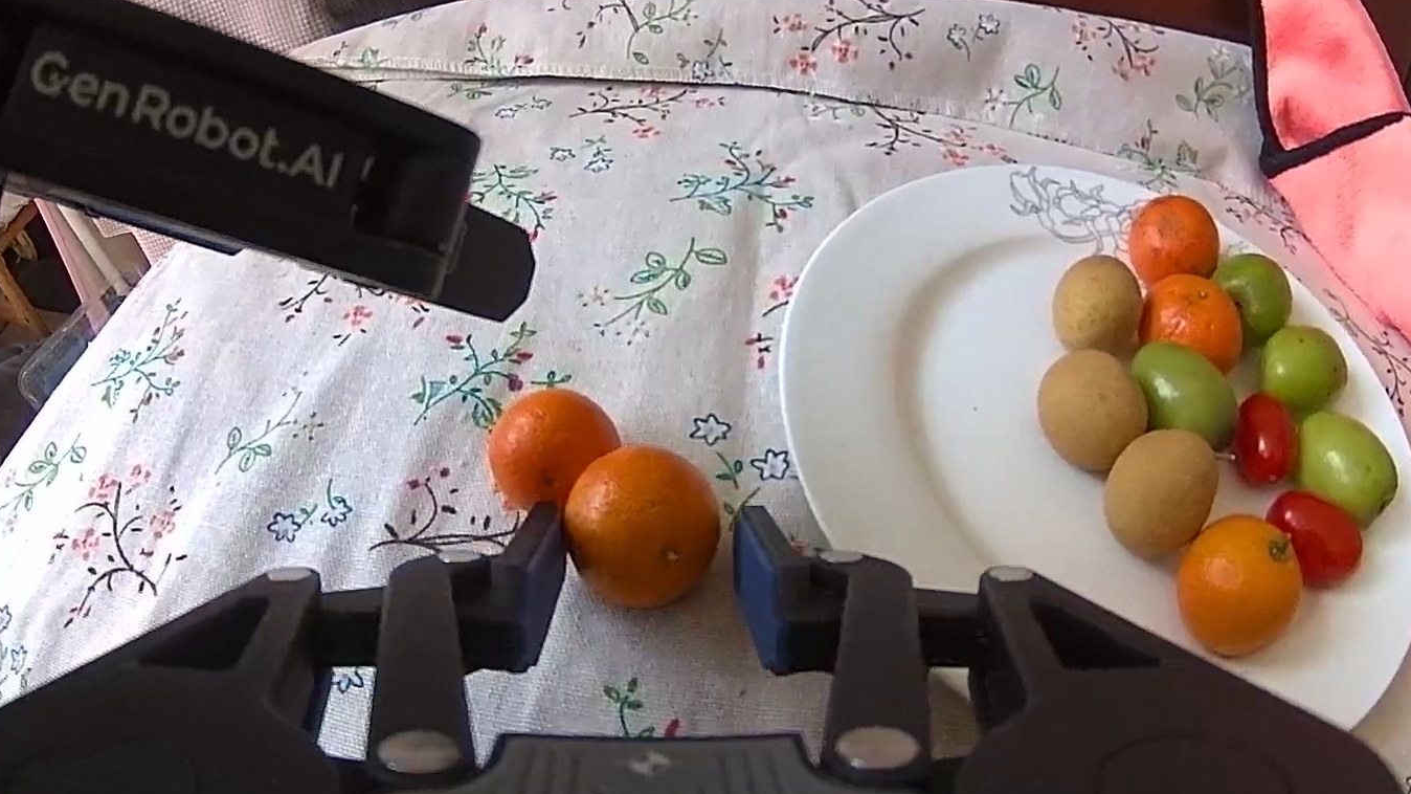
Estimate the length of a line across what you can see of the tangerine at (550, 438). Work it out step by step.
Real size: about 3.0 cm
Edges: (500, 491), (589, 398)
Apparent size = sqrt((589 - 500)^2 + (491 - 398)^2) = 129 px
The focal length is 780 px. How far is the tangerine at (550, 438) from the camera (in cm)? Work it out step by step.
Depth = focal length * real size / apparent size = 780 * 3.0 / 129 = 18.1 cm
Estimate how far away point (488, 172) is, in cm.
29.0
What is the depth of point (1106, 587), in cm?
14.8
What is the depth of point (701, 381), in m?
0.207
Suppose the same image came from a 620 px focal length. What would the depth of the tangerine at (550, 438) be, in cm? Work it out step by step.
Depth = focal length * real size / apparent size = 620 * 3.0 / 129 = 14.4 cm
